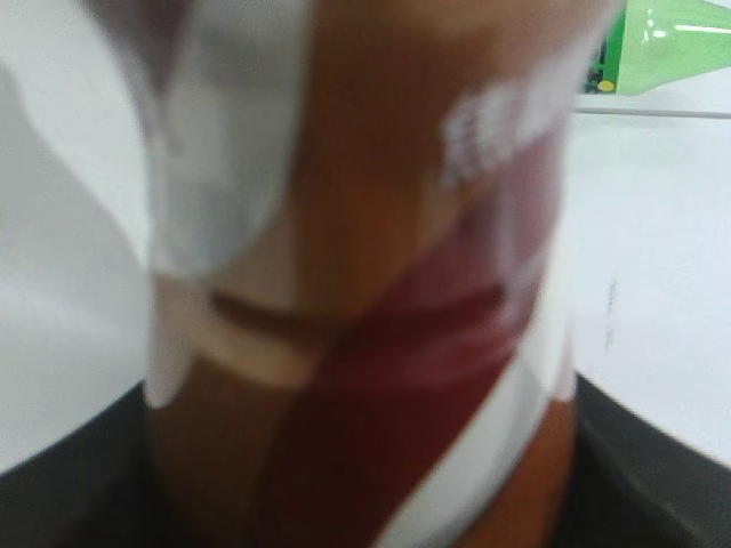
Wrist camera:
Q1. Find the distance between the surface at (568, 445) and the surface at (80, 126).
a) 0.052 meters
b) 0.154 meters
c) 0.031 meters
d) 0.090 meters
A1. b)

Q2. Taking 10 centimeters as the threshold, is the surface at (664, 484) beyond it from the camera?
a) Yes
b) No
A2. b)

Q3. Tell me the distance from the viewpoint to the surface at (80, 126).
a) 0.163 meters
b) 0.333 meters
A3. a)

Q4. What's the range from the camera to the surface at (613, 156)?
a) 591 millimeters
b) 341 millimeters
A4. b)

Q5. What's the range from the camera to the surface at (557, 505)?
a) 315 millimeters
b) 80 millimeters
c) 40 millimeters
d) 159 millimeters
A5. b)

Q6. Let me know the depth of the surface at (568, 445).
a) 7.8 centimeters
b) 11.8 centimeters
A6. a)

